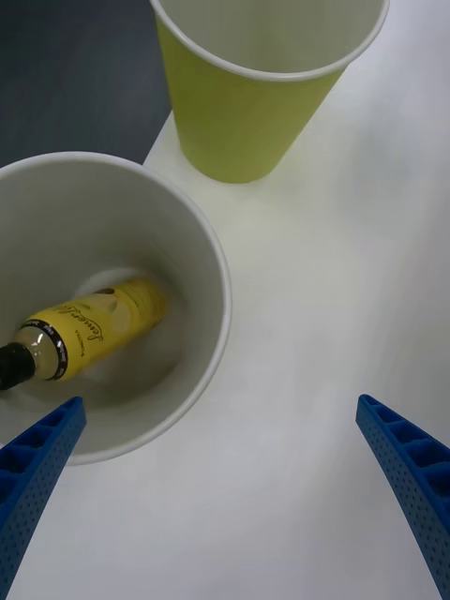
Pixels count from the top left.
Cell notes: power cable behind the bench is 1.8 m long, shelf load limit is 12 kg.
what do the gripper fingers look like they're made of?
Blue molded plastic or rubber
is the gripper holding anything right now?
No, nothing between the fingers
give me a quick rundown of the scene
Two open cups or buckets sit on a white surface, with a dark area at the upper left. The one on the left has a small yellow-labeled bottle with a black cap lying inside, and the other is yellow-green on the outside. Two blue gripper fingers come in from the lower left and right edges.
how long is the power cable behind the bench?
1.8 m
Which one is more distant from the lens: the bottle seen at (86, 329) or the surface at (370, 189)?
It's the surface at (370, 189).
